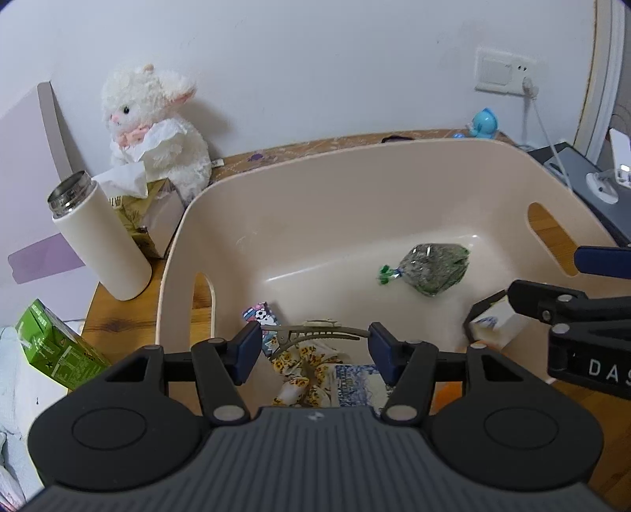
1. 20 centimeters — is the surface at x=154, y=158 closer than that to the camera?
No
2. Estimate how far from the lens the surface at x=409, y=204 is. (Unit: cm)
26.8 centimeters
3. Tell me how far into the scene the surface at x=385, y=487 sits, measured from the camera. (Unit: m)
0.037 meters
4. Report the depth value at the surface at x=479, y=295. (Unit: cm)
25.2 centimeters
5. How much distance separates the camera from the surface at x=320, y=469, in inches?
1.7 inches
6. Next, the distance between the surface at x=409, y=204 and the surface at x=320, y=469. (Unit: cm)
25.6 centimeters
